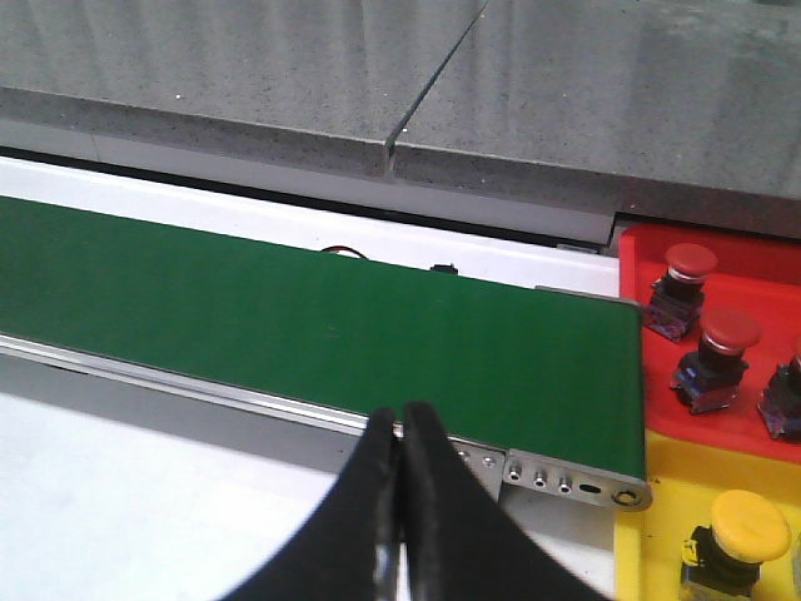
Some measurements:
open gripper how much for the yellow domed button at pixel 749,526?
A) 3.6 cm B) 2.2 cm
A) 3.6 cm
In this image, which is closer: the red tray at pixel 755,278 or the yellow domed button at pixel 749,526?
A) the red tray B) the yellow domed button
B) the yellow domed button
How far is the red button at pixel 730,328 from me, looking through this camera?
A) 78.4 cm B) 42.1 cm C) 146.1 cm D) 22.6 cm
B) 42.1 cm
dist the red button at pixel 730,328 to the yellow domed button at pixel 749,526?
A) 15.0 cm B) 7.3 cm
A) 15.0 cm
